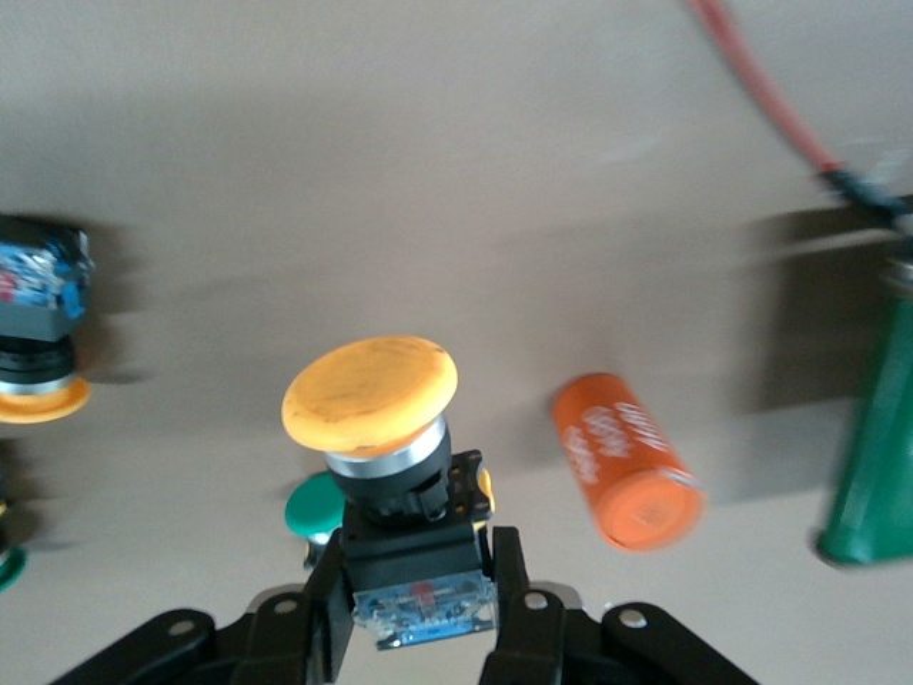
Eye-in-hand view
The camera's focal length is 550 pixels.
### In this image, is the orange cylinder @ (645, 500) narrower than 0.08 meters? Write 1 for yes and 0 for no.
1

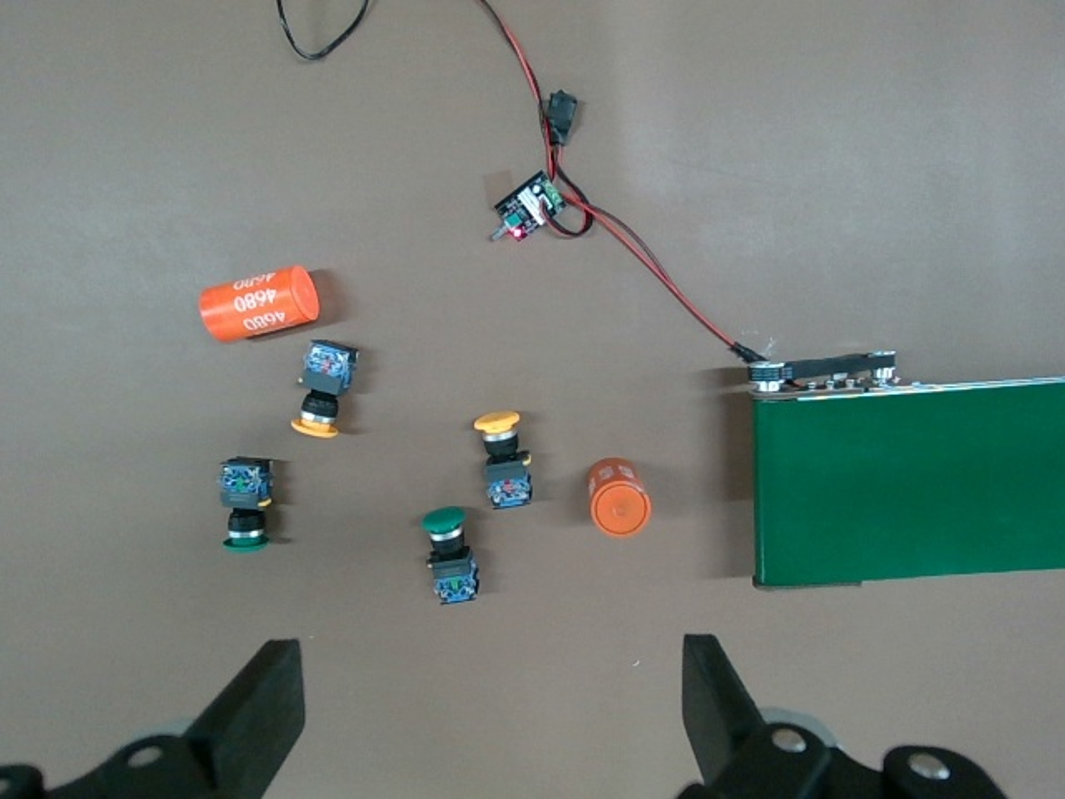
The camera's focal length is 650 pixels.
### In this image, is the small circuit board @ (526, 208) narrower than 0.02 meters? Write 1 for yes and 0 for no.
0

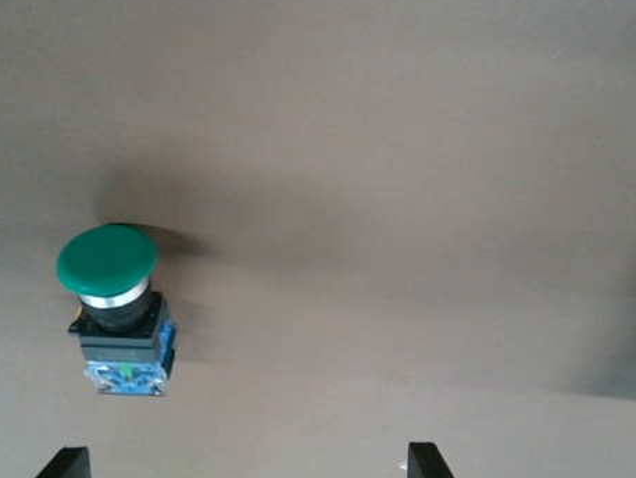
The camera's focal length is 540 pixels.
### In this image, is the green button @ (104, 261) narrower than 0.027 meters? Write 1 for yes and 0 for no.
0

